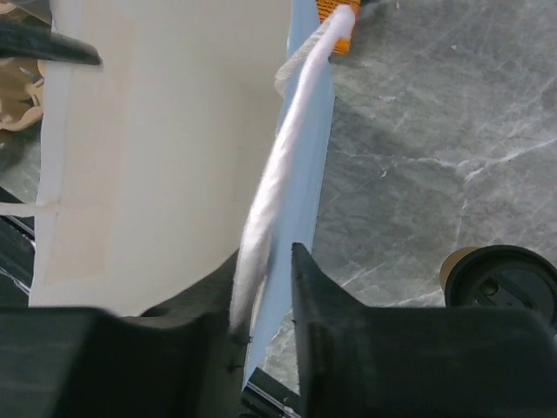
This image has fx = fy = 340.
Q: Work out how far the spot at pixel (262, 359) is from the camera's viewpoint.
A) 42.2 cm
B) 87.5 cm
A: A
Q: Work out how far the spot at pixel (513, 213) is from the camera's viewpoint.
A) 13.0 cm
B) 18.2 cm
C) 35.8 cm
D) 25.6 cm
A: C
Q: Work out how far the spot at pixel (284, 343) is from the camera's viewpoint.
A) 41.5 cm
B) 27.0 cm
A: A
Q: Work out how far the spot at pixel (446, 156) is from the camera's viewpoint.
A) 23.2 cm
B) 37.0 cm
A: B
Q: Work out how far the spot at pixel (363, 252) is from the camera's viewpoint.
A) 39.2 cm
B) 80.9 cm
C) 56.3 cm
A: A
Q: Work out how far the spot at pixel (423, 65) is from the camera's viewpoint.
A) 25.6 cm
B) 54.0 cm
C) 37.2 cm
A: C
